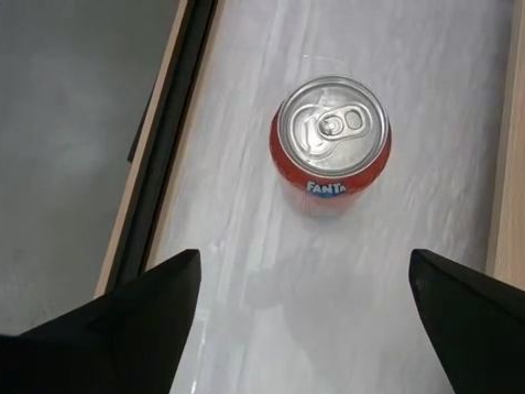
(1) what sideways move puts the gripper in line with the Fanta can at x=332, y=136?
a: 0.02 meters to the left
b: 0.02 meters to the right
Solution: b
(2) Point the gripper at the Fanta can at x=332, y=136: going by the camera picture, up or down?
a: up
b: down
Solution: a
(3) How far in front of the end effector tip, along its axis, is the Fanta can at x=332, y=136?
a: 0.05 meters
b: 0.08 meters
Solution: b
